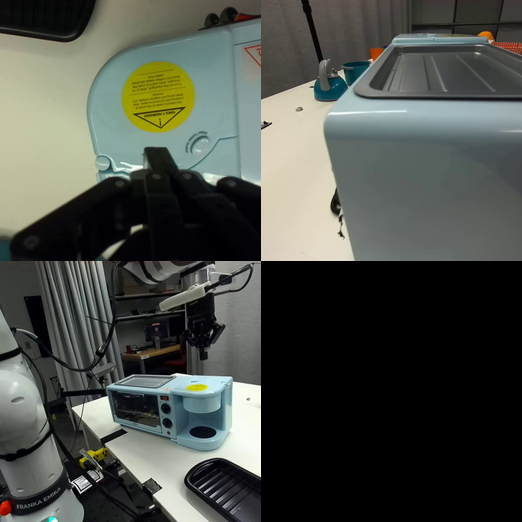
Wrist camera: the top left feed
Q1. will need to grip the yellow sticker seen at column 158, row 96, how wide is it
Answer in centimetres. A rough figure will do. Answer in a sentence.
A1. In reality, the yellow sticker seen at column 158, row 96 is 6 centimeters wide.

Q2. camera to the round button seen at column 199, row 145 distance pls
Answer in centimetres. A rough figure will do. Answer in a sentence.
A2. The camera is separated from the round button seen at column 199, row 145 by 25 centimeters.

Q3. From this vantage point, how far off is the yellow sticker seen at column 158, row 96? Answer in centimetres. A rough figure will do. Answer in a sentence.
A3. In camera coordinates, the yellow sticker seen at column 158, row 96 has a depth of 24 centimeters.

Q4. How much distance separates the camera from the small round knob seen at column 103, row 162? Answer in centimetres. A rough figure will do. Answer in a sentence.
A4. Measured from the camera, the small round knob seen at column 103, row 162 is 26 centimeters away.

